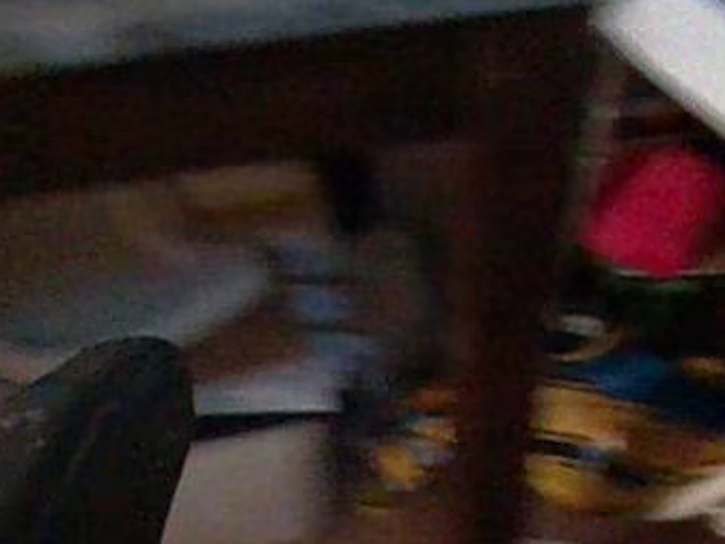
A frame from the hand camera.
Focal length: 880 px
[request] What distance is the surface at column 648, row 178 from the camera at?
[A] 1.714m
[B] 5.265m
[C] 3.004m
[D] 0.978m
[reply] D
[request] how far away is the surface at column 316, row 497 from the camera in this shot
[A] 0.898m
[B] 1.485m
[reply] A
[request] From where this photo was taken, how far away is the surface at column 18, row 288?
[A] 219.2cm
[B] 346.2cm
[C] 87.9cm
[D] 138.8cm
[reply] C
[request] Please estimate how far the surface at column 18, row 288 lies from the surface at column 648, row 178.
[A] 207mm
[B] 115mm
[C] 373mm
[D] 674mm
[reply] D
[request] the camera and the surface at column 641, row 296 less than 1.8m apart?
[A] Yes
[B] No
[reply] A
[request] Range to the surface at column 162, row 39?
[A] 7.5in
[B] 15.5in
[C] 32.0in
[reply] B
